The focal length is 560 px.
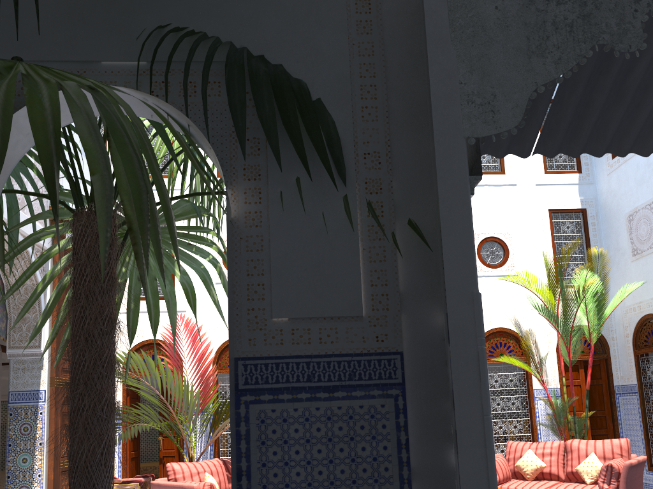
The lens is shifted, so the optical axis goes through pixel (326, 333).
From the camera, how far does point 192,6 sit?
1.68m

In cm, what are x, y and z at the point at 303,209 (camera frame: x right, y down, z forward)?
(-7, -35, 161)

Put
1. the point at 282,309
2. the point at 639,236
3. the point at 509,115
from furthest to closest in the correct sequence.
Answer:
the point at 639,236
the point at 282,309
the point at 509,115

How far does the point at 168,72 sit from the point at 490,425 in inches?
49.9

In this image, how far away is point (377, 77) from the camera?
170 cm

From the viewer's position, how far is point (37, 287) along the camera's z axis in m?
2.59

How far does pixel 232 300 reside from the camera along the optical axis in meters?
1.54

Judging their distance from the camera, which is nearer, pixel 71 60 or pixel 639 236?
pixel 71 60

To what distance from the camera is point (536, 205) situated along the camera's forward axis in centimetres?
667

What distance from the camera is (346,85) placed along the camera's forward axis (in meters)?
1.68

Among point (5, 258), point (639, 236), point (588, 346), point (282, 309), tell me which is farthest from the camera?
point (588, 346)

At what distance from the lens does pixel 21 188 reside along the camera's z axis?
252cm

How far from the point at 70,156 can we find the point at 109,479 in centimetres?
110

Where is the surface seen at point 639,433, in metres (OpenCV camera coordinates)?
(3.41, 1.10, 6.08)

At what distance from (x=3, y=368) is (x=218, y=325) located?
257 centimetres

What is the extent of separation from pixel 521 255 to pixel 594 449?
254 centimetres

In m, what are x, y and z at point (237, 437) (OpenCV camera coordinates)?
(-0.24, 0.29, 1.51)

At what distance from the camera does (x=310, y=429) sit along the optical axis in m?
1.53

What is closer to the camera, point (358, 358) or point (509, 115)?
point (509, 115)

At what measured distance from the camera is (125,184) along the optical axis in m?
1.32

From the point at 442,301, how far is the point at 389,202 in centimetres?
33

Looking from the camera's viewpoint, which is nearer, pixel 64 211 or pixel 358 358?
pixel 358 358

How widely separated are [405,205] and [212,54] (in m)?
0.69
